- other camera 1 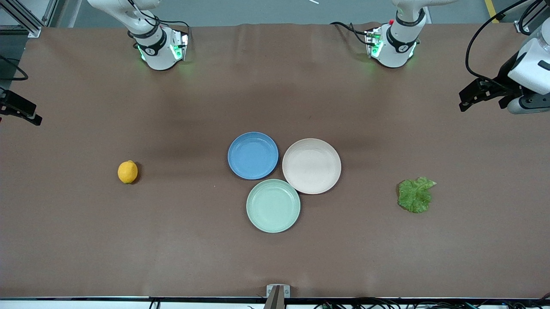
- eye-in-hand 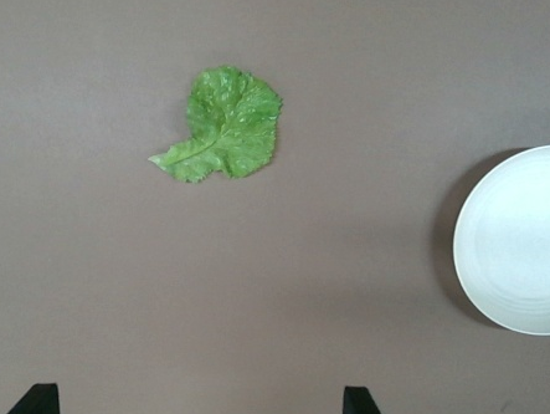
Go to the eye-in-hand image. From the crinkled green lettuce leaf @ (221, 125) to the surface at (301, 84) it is 4 inches.
